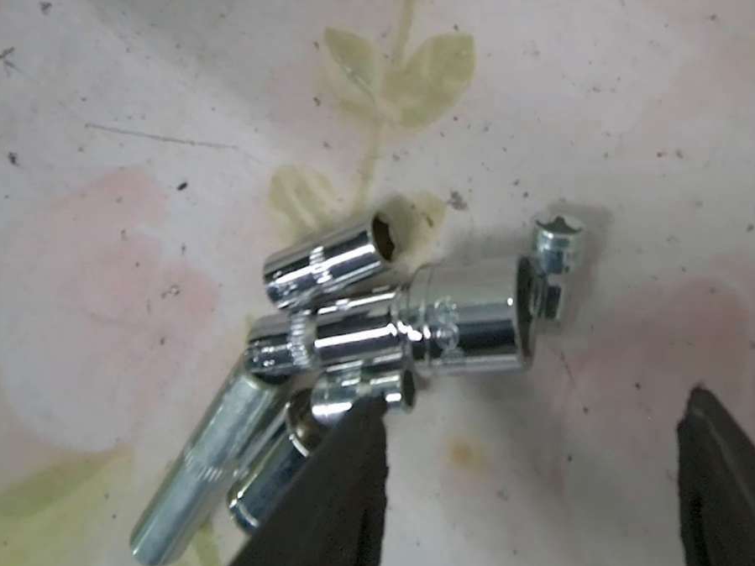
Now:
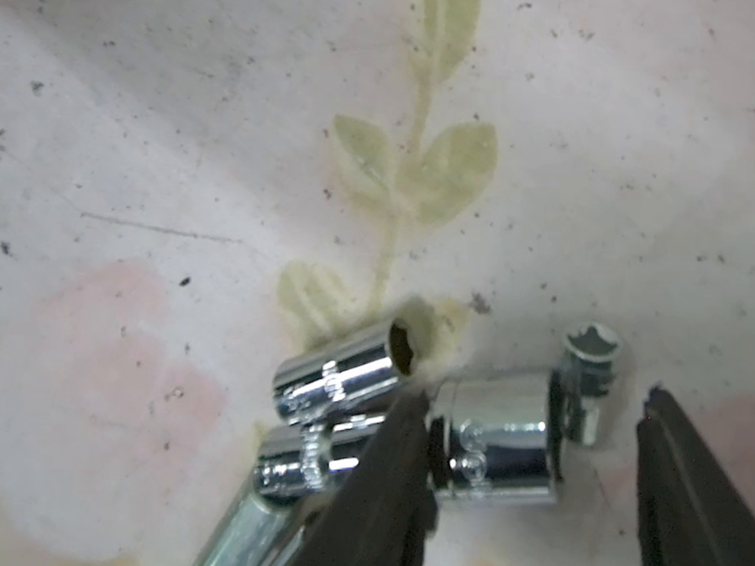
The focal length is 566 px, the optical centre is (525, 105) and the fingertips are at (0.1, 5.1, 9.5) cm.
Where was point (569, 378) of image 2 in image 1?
[537, 262]
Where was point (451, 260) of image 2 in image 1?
[431, 161]
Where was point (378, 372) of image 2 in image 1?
[362, 257]
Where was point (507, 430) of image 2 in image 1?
[479, 304]
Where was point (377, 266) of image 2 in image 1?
[362, 167]
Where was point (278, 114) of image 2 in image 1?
[272, 28]
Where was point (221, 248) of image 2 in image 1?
[216, 154]
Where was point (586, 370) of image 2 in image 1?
[552, 249]
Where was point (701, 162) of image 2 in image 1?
[662, 66]
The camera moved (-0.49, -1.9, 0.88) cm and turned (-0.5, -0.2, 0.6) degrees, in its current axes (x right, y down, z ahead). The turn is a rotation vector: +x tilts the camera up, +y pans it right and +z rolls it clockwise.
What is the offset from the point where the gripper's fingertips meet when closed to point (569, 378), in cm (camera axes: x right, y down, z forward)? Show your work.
Match in image 1: (537, 262)
Lens distortion: small
Without the rotation = (537, 262) rotated by (0.5, 0.2, -0.6) degrees = (541, 257)
Disparity in y = 257 − 378 = -121 px
Pixels from centre = 257 − 105 = 152 px
Depth = (focal length × move down − pixels from centre × move ahead) / disparity = (566 × (-1.9) − 152 × 0.88) / (-121) = (-1075.4 − 133.76) / (-121) = -1209.16 / (-121) = 10.0 cm
Right of the camera ≈ 0.8 cm
Down from the camera ≈ 4.5 cm
From the fingertips = (right, down, depth) − fingertips = (0.8, 4.5, 10.0) − (0.1, 5.1, 9.5) = (0.7, -0.6, 0.5) cm
Would closing now pinch that exact spot? maybe
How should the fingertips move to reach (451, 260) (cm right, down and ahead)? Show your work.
Match in image 1: (431, 161)
Lens distortion: small
Without the rotation = (431, 161) rotated by (0.5, 0.2, -0.6) degrees = (434, 157)
Disparity in y = 157 − 260 = -103 px
Pixels from centre = 157 − 105 = 52 px
Depth = (focal length × move down − pixels from centre × move ahead) / disparity = (566 × (-1.9) − 52 × 0.88) / (-103) = (-1075.4 − 45.76) / (-103) = -1121.16 / (-103) = 10.9 cm
Right of the camera ≈ -1.4 cm
Down from the camera ≈ 2.8 cm
From the fingertips = (right, down, depth) − fingertips = (-1.4, 2.8, 10.9) − (0.1, 5.1, 9.5) = (-1.5, -2.3, 1.4) cm
Would closing now pinch that exact spot? no
